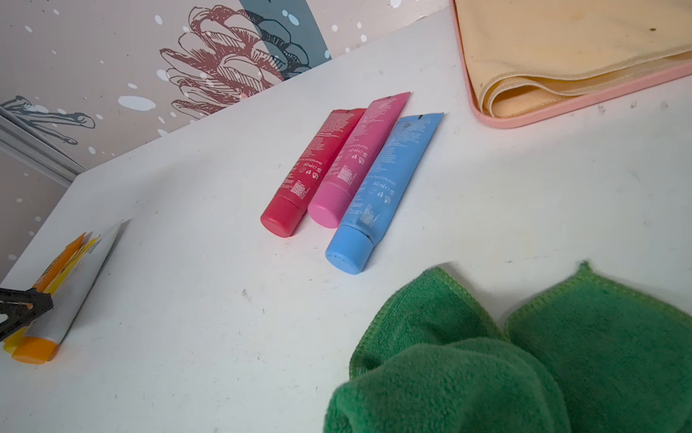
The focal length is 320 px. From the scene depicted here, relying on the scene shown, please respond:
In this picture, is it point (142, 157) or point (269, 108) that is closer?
point (269, 108)

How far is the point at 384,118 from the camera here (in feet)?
0.943

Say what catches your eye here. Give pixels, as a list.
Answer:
- green cloth [561,393]

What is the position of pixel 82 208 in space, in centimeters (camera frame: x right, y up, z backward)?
(-41.5, 1.0, -55.4)

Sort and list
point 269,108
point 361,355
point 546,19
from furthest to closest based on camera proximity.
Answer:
point 269,108 > point 546,19 > point 361,355

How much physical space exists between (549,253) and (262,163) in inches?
11.59

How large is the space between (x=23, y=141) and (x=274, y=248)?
684mm

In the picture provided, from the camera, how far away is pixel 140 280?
0.356m

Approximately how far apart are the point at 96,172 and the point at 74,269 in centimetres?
27.4

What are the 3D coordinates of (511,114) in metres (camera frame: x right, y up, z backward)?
(0.123, 0.069, -0.224)

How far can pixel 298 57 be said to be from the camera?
0.487 meters

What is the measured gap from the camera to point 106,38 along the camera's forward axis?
1.687 ft

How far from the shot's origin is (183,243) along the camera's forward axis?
1.158 ft

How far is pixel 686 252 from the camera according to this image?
137 millimetres

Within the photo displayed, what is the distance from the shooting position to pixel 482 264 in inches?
7.20

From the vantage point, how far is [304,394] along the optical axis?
196mm

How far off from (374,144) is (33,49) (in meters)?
0.585

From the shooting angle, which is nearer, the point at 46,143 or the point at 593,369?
the point at 593,369
